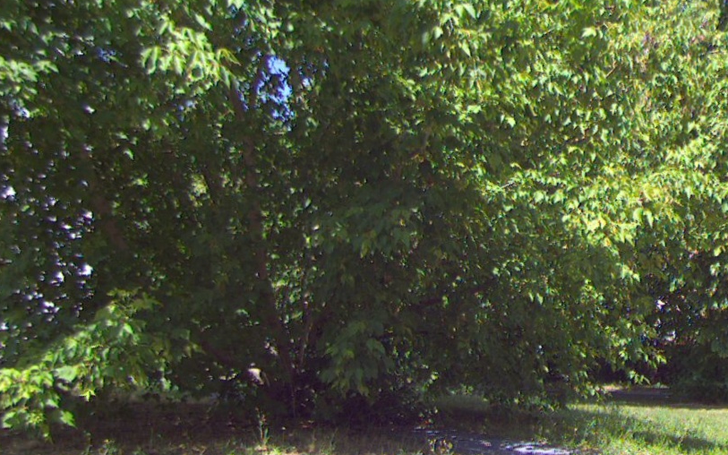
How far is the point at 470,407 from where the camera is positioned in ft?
28.7

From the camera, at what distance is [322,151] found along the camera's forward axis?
618 centimetres

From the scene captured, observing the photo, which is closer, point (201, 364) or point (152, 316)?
point (152, 316)

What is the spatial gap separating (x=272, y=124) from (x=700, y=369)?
1681 centimetres

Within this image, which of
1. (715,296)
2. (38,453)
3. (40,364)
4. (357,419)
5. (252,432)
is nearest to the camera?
(40,364)

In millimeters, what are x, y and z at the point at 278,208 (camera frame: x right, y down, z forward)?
(-592, -119, 6475)

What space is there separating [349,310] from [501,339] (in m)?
2.86

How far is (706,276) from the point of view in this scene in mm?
18174

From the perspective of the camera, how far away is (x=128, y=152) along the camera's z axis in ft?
24.5

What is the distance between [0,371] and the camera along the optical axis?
482 centimetres

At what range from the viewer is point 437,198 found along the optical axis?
224 inches

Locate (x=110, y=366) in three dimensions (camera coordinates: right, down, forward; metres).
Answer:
(-1.36, 0.73, 4.93)

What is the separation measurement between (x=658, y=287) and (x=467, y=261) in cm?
1477

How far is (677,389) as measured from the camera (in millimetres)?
20789

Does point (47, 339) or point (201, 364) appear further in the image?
point (201, 364)

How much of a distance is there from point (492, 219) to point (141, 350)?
287 centimetres

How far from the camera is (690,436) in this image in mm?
8241

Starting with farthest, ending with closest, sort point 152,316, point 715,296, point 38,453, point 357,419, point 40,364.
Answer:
point 715,296
point 357,419
point 152,316
point 38,453
point 40,364

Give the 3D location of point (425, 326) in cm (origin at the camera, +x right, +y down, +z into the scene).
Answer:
(60, 90, 837)

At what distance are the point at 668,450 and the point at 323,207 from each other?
3.53m

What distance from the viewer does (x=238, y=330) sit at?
663 cm

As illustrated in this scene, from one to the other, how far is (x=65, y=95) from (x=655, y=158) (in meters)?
4.48

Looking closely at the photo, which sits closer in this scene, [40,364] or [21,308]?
[40,364]
